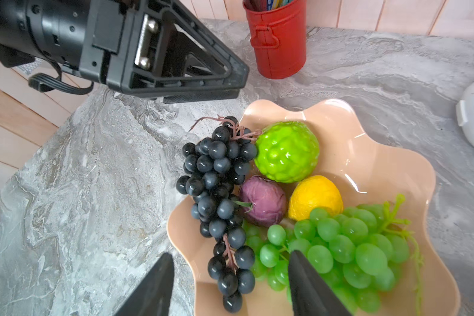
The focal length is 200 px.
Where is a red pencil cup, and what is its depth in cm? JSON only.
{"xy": [279, 42], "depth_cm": 30.6}
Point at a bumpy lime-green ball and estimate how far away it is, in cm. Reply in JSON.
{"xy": [287, 151], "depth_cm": 20.5}
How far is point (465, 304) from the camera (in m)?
0.175
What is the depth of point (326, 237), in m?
0.165
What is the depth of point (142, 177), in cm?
35.6
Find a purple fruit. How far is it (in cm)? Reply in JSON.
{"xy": [262, 201], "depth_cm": 21.4}
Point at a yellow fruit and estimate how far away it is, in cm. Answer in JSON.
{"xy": [315, 197], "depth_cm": 20.1}
